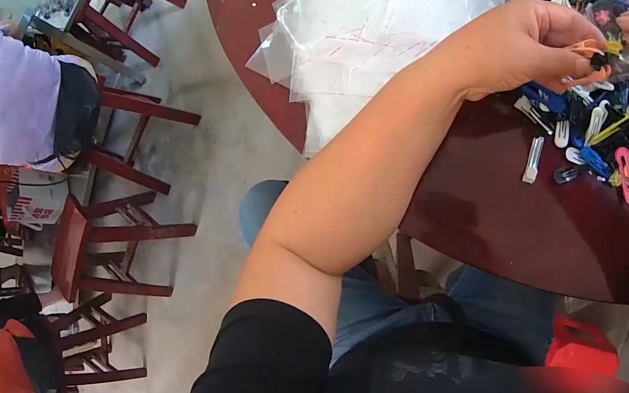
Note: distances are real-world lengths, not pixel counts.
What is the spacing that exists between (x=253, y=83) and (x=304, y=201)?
6.72 inches

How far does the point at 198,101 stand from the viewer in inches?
57.49

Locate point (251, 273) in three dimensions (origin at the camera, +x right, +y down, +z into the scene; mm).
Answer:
(-56, 65, 297)

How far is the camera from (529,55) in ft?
0.63

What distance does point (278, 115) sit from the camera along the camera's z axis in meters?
0.37

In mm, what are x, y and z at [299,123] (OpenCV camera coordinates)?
(-16, -74, 359)

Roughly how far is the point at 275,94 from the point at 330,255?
0.18 meters

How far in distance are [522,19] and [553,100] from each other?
0.10 meters

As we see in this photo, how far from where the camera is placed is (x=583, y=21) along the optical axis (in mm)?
186

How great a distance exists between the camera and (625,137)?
239mm

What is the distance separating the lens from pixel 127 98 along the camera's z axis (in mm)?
1287

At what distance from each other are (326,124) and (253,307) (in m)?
0.18

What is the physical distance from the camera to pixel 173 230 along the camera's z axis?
1280 millimetres

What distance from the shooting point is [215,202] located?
1365 mm

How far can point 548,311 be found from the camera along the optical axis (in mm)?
478

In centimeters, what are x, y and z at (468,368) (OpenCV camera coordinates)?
(11.8, 14.5, 24.9)
